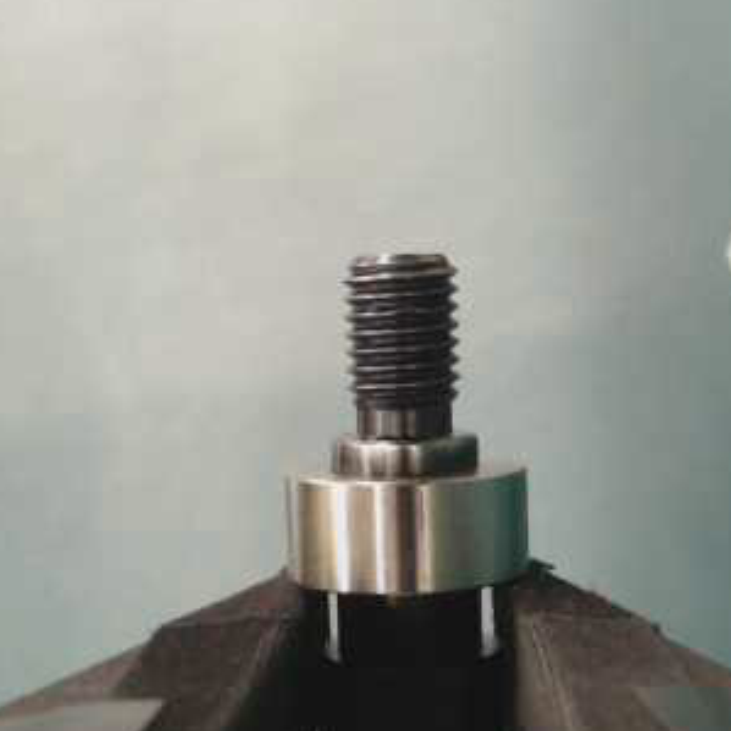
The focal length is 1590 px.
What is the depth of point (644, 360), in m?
0.275
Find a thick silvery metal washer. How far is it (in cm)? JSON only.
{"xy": [414, 536], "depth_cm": 14.7}
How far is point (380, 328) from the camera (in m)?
0.150
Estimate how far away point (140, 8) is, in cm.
35.1
